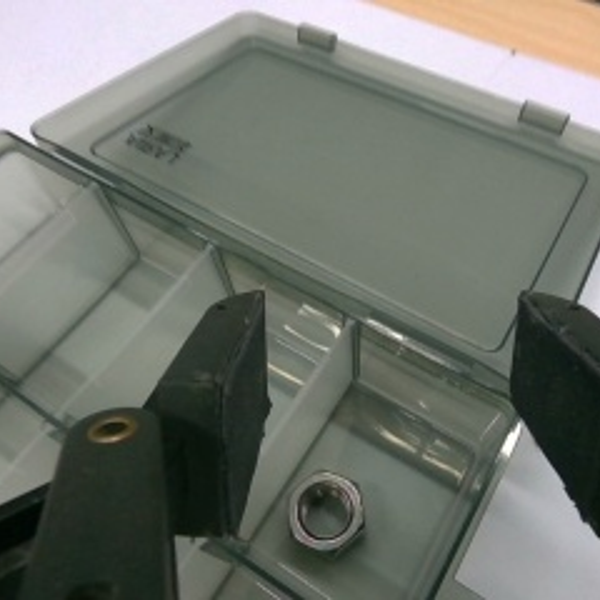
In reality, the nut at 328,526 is 2.1 centimetres wide.
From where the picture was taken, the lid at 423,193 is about 21.8 centimetres away.
